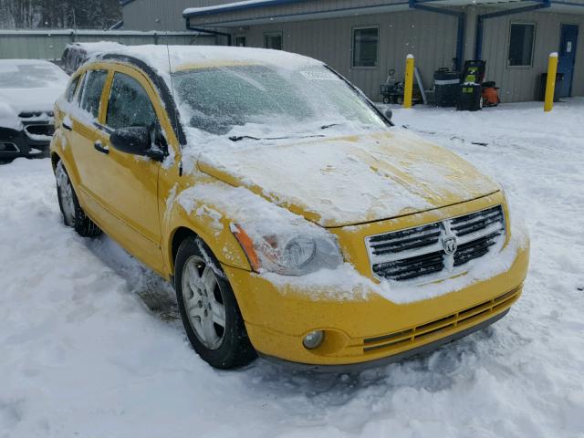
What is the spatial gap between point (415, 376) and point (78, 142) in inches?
134

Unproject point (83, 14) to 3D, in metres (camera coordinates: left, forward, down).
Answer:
(20.59, 55.94, -20.23)

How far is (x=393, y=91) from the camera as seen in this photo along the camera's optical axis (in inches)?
646

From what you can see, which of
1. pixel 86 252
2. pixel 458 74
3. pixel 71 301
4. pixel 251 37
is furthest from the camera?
pixel 251 37

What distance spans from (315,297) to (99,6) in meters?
61.7

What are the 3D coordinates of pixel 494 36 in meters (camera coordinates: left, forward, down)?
(-5.52, 15.46, -4.99)

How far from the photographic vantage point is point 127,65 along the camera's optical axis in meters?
4.11

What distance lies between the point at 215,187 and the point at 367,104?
1.93m

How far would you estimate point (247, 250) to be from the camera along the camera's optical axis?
2.67 m

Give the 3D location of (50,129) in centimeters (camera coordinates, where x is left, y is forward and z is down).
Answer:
(383, 898, -143)

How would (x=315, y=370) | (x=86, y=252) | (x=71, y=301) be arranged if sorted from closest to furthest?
(x=315, y=370) → (x=71, y=301) → (x=86, y=252)

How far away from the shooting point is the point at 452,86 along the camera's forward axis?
47.8 feet

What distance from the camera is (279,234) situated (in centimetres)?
264

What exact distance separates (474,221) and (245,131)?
1492 mm

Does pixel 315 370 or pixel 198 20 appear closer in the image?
pixel 315 370

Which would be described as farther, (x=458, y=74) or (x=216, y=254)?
(x=458, y=74)

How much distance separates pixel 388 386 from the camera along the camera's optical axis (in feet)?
9.50

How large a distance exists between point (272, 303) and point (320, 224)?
1.41ft

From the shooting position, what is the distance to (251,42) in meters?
22.7

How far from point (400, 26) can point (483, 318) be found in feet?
49.9

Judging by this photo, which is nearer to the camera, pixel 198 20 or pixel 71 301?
pixel 71 301

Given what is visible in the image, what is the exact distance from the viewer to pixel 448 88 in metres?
14.6

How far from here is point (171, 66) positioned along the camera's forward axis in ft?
12.6
